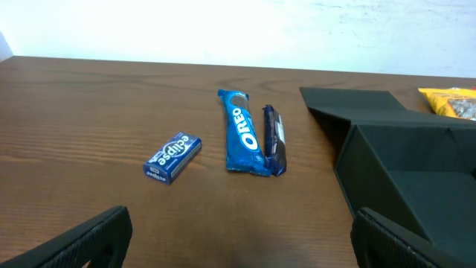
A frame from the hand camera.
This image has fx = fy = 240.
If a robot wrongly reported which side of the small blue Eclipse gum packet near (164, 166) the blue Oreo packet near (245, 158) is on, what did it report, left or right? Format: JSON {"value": "left"}
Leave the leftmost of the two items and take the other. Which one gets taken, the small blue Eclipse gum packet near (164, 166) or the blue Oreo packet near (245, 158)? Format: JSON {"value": "the blue Oreo packet"}
